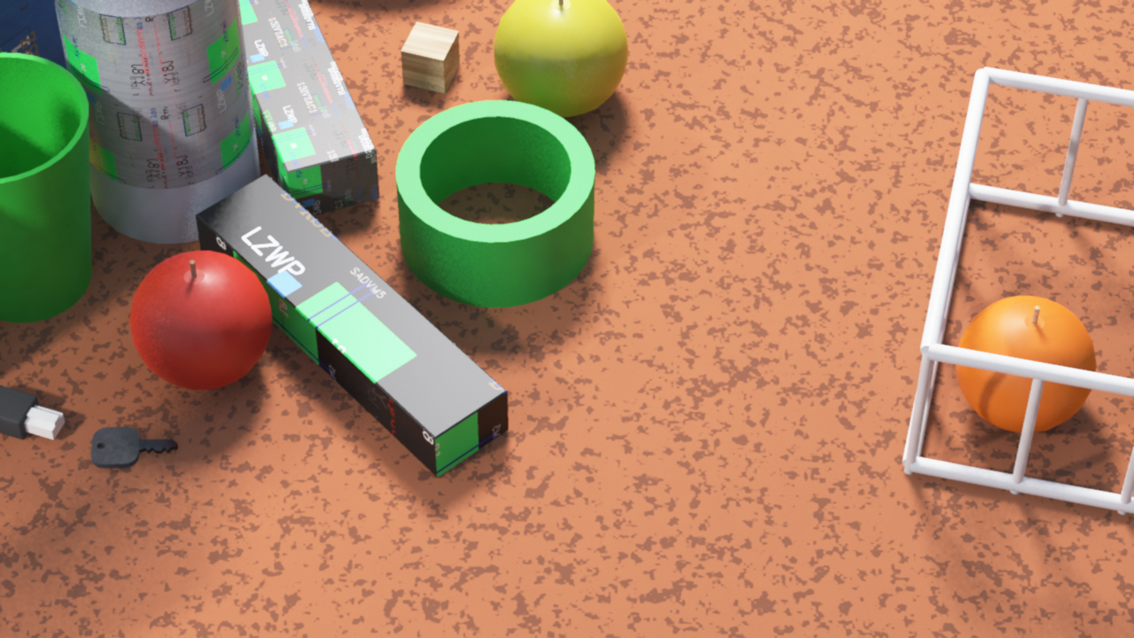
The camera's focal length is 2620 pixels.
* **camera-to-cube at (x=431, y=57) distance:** 4.6 ft
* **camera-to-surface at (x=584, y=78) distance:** 4.5 ft
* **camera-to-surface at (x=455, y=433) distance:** 4.0 ft
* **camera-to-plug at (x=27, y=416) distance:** 4.1 ft
